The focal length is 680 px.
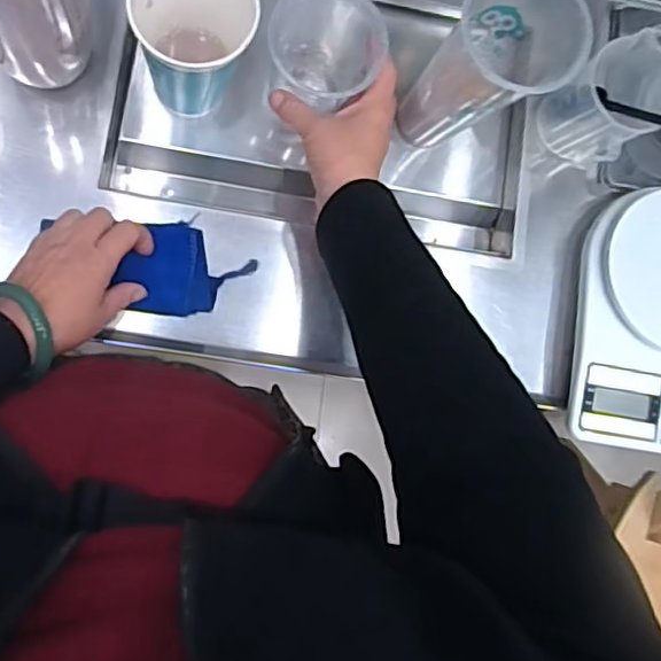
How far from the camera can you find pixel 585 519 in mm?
337

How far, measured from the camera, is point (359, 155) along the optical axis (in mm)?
461

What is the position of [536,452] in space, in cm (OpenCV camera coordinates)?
(10.2, 6.0, 36.1)

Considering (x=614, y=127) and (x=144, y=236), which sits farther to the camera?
(x=614, y=127)

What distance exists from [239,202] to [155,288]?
131mm

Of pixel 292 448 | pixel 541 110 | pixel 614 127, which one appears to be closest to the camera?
pixel 292 448

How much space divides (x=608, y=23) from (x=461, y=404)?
0.419 metres

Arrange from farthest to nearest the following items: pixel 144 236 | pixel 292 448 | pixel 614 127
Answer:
pixel 614 127
pixel 144 236
pixel 292 448

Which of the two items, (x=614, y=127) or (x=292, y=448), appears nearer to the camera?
(x=292, y=448)

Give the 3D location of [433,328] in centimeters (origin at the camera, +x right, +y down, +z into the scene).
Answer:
(6.0, -0.2, 41.3)

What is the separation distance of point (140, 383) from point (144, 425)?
0.062m

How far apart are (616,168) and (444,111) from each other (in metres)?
0.175

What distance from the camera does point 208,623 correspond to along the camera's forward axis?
7.51 inches

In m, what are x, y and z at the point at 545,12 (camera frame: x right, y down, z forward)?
(0.181, -0.271, 0.574)

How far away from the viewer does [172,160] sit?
57.3 cm

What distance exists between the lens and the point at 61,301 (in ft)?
1.411

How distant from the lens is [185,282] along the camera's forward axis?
0.505 m

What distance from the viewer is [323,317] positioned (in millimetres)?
548

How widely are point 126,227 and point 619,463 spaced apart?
1.190 m

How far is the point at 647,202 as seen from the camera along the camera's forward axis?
0.573m

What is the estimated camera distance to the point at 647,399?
1.935 ft

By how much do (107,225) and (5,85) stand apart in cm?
15.8

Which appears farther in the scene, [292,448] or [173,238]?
[173,238]
